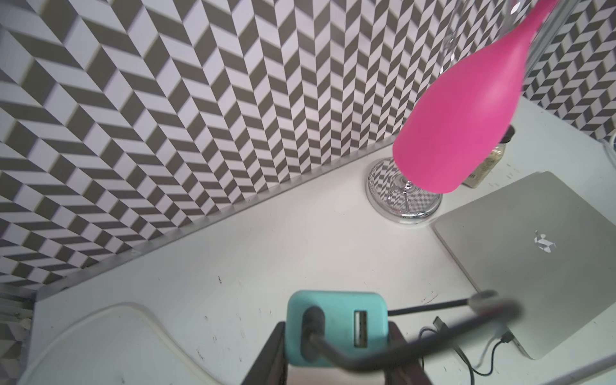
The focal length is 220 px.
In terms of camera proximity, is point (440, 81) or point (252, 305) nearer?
point (440, 81)

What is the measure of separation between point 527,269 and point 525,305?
55 millimetres

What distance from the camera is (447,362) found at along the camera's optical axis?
285 millimetres

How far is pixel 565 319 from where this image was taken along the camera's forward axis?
11.71 inches

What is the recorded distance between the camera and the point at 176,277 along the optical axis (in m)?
0.351

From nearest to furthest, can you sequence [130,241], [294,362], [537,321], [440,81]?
[294,362] < [440,81] < [537,321] < [130,241]

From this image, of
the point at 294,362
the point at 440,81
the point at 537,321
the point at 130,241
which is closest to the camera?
the point at 294,362

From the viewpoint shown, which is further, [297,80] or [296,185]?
[296,185]

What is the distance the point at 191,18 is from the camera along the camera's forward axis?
0.227m

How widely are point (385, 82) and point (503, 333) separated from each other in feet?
1.417

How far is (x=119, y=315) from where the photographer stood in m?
0.322

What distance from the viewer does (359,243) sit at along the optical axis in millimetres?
376

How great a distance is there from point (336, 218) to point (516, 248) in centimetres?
29.4

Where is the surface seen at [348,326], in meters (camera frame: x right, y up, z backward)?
(0.010, -0.044, -0.082)

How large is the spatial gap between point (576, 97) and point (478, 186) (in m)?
0.421

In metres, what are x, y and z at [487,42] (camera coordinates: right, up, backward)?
(0.397, 0.363, -0.518)

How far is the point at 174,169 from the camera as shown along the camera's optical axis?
1.063 ft

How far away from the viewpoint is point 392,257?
363mm

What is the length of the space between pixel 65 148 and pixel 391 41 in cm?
47.8

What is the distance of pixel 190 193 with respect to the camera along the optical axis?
365 mm

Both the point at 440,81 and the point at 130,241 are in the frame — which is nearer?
the point at 440,81

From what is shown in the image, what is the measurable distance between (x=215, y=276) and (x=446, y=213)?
1.365 feet

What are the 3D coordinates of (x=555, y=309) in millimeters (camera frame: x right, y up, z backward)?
(329, -141, -303)
